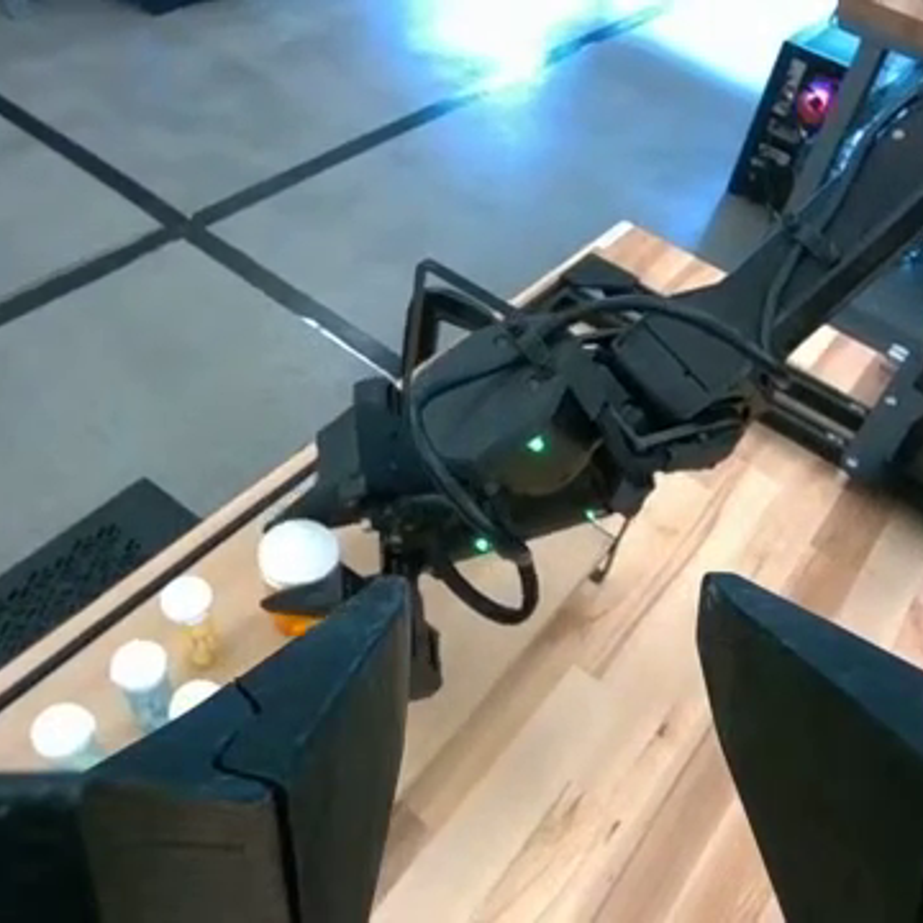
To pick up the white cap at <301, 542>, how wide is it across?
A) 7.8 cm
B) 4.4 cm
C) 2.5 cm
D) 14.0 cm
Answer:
B) 4.4 cm
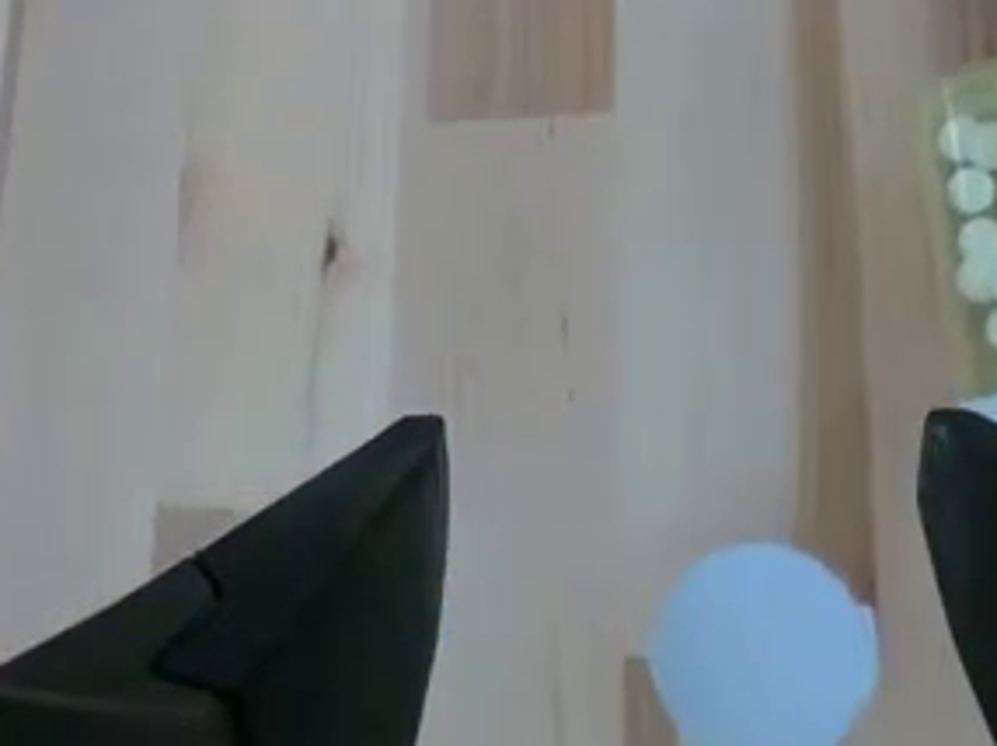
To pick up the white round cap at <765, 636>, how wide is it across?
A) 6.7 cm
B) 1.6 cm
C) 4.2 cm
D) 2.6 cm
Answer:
D) 2.6 cm
